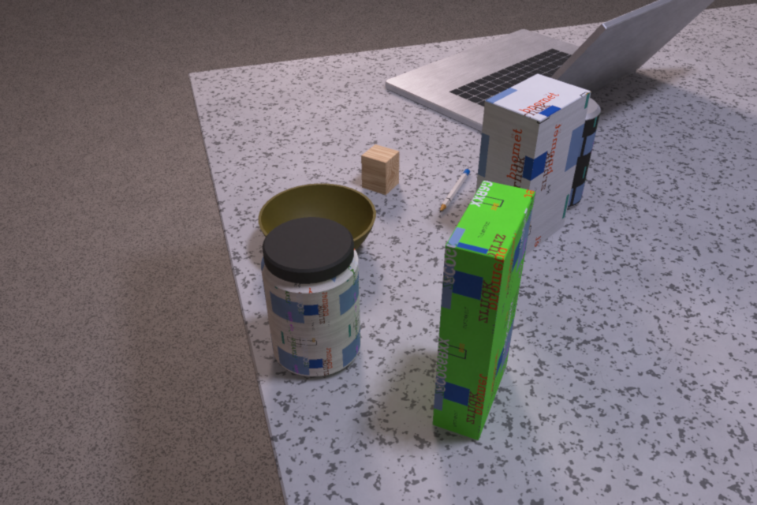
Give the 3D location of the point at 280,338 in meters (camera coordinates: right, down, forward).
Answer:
(-0.083, 0.073, 0.559)

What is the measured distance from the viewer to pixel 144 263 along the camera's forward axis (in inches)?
71.27

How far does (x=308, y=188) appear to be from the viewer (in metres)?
0.750

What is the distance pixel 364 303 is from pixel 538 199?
0.208 metres

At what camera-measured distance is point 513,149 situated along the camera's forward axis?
0.643 meters

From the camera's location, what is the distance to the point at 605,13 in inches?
135.00

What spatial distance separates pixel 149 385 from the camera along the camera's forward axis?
1469mm

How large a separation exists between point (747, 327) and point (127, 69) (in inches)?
110.98

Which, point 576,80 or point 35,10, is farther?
point 35,10

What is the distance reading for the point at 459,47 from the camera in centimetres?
119.7

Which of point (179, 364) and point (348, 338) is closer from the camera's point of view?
point (348, 338)

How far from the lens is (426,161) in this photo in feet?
2.873

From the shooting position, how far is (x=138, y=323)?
63.95 inches

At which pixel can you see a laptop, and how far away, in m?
[538,53], 1.142 m

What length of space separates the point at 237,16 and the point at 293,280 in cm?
322.9

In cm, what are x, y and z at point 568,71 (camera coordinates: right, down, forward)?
(23.0, -21.9, 80.2)

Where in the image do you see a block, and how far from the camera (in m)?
(380, 169), 0.792 m

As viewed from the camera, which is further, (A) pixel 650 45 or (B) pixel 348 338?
(A) pixel 650 45

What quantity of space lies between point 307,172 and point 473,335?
17.83 inches
